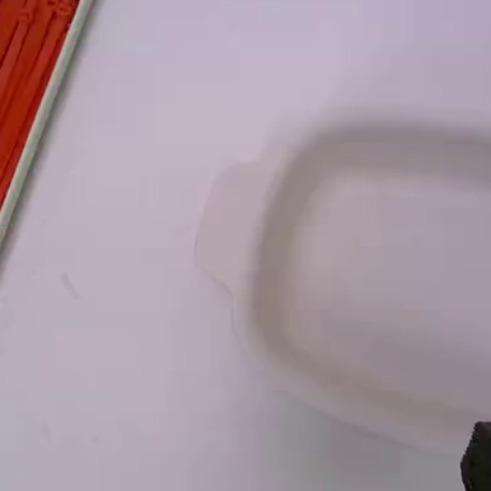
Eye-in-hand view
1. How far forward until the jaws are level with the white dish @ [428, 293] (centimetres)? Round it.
Approx. 15 centimetres.
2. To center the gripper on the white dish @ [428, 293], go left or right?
Right, that's it.
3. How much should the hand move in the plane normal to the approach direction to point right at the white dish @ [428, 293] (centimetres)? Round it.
Shift 10 centimetres to the right and 4 centimetres down.
